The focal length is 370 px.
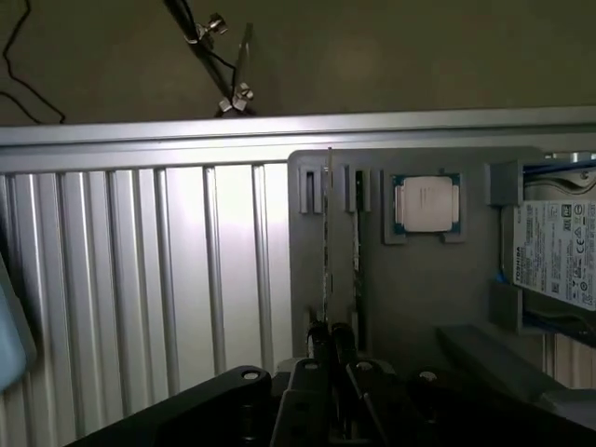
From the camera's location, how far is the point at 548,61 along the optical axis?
1173 mm

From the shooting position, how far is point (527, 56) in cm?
117.2

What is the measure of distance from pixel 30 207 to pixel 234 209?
0.532 feet

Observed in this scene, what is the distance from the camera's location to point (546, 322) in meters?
0.24

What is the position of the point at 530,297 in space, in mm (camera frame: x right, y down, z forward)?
(159, 48, 247)

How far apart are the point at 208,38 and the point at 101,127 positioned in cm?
25.2

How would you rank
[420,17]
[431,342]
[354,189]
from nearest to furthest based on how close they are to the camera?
[354,189], [431,342], [420,17]

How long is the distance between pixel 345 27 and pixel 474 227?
3.546 ft

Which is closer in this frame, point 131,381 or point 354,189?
point 354,189

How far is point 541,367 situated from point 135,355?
0.33m

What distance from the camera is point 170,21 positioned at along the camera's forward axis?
116.8cm

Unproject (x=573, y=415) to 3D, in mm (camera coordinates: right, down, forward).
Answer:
(117, 80, 154)

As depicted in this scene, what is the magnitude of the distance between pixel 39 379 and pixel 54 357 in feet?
0.07

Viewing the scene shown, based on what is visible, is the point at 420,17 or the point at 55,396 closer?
the point at 55,396

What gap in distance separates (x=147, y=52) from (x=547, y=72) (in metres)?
1.29

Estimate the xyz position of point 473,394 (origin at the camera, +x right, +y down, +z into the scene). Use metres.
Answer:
(0.044, 0.041, 0.090)

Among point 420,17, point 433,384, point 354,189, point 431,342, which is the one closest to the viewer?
point 433,384

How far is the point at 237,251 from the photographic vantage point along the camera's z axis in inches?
11.67

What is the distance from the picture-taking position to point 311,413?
0.08 meters

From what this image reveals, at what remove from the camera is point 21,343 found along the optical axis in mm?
263

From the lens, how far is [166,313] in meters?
0.30

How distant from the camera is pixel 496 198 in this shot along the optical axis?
0.27 metres

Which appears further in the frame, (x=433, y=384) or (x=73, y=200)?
(x=73, y=200)
